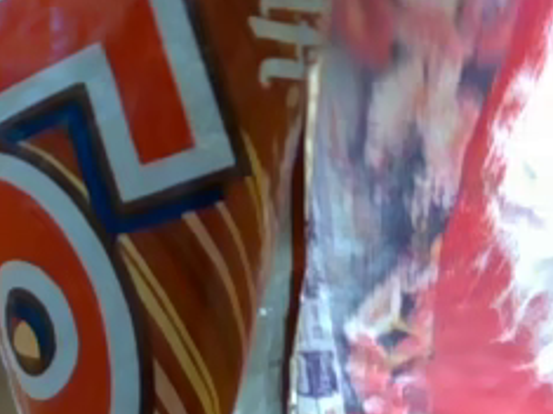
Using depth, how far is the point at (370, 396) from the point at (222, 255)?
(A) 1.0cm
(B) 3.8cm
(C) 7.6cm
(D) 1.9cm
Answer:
C
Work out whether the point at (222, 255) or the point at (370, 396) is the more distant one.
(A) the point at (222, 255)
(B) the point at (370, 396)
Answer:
B
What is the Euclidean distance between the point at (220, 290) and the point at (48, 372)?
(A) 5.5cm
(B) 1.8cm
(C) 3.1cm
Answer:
B
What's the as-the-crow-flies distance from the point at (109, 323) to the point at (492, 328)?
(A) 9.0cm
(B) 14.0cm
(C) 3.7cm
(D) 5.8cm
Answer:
A
